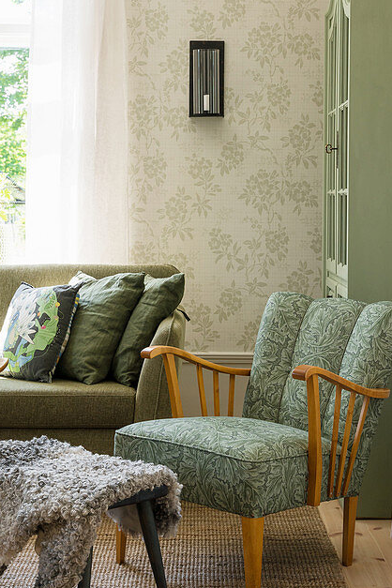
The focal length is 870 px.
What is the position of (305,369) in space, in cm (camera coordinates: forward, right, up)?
(262, 32, -22)

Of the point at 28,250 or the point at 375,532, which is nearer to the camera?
the point at 375,532

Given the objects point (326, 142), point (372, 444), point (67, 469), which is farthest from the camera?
point (326, 142)

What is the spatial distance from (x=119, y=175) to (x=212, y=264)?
0.63m

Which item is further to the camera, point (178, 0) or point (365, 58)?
point (178, 0)

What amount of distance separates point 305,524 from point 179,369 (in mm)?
1129

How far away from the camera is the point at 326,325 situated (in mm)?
3169

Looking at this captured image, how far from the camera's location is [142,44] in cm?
421

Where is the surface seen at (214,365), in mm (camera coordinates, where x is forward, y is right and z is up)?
(3125, 64, -250)

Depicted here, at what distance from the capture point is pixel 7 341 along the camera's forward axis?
3.64m

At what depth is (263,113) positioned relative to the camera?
4225 millimetres

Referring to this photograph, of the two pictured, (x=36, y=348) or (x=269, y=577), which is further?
(x=36, y=348)

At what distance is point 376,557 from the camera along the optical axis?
9.95ft

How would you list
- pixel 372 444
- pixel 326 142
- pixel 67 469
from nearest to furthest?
pixel 67 469 → pixel 372 444 → pixel 326 142

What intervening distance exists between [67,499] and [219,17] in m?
2.77

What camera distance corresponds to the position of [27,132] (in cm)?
419

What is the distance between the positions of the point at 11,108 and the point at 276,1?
4.70 feet

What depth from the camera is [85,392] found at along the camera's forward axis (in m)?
3.43

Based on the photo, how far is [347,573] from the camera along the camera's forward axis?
2.87m

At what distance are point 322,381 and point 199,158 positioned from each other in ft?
5.16

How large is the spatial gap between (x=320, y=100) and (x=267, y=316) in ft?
4.54

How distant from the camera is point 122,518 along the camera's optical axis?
2.51m

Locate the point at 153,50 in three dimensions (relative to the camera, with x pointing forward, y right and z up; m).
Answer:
(4.22, -0.21, 1.20)
